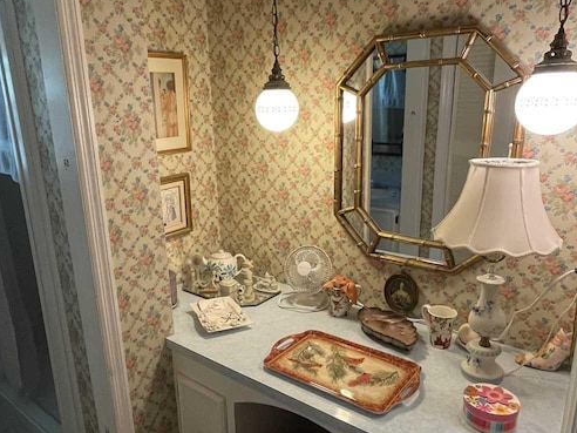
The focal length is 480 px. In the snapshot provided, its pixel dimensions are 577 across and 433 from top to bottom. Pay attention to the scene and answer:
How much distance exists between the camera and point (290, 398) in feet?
4.30

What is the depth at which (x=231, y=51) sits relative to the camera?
196 cm

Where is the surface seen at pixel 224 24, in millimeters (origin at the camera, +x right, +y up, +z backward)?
(-262, 778, -1951)

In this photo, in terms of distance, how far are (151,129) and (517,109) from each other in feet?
3.47

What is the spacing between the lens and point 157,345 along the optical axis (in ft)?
5.35

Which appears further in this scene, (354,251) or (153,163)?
(354,251)

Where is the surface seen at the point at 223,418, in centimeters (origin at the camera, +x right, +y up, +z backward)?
(-22, -68, -155)

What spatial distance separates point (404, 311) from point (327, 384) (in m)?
0.51

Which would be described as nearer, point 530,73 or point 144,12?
point 530,73

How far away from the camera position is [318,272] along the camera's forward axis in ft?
5.98

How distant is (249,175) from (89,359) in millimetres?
961

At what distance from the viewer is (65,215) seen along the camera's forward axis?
4.83 feet

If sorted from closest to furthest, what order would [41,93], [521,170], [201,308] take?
[521,170] → [41,93] → [201,308]

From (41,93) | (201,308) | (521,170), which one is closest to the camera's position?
(521,170)

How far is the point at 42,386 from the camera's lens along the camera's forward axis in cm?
254

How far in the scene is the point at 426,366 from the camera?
1439 millimetres

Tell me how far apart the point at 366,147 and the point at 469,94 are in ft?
1.21

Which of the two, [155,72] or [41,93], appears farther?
[155,72]

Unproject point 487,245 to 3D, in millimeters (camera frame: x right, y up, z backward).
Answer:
(494, -75, -1215)

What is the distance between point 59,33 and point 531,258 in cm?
148

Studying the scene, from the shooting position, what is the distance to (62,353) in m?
1.80

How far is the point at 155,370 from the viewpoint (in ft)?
5.40

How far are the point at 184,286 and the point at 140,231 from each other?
0.62m
